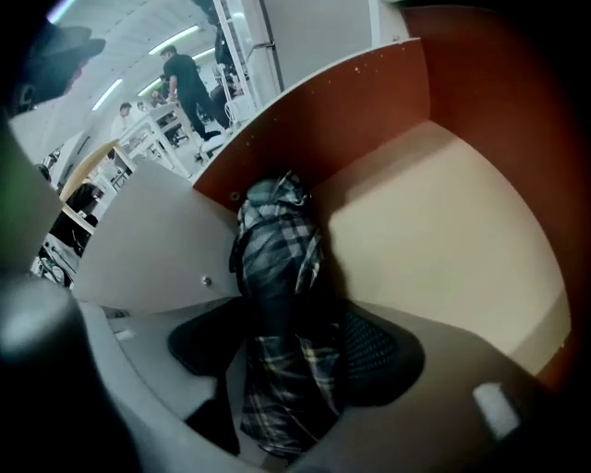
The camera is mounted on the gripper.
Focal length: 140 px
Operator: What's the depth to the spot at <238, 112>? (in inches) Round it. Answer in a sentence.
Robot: In this image, the depth of the spot at <238, 112> is roughly 53 in.
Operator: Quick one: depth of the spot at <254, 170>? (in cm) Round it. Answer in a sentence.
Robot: The spot at <254, 170> sits 12 cm from the camera.
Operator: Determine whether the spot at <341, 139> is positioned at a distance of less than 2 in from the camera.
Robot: no
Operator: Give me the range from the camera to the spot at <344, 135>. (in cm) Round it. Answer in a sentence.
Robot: The z-distance from the camera to the spot at <344, 135> is 10 cm.
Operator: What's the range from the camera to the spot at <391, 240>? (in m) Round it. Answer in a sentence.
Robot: The z-distance from the camera to the spot at <391, 240> is 0.10 m.
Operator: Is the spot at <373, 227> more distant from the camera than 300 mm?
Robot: no
